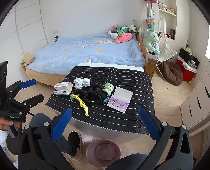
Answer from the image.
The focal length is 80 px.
<question>Given the slipper @ x=75, y=145 and the white cardboard box @ x=63, y=88, return the one closer to the camera.</question>
<answer>The white cardboard box.</answer>
<question>Given the yellow clip @ x=82, y=103 and the brown cushion @ x=172, y=73, return the one closer to the camera.</question>
<answer>The yellow clip.</answer>
<question>Given the purple card pack @ x=120, y=100 and the pink trash bin @ x=103, y=153, return the one closer to the camera.</question>
<answer>The purple card pack.</answer>
<question>Given the black striped mat @ x=118, y=117 and the point at x=162, y=123, return the one closer to the camera.</question>
<answer>The point at x=162, y=123.</answer>
<question>Given the point at x=84, y=70 and the point at x=124, y=113, return the one closer to the camera.</question>
<answer>The point at x=124, y=113.</answer>
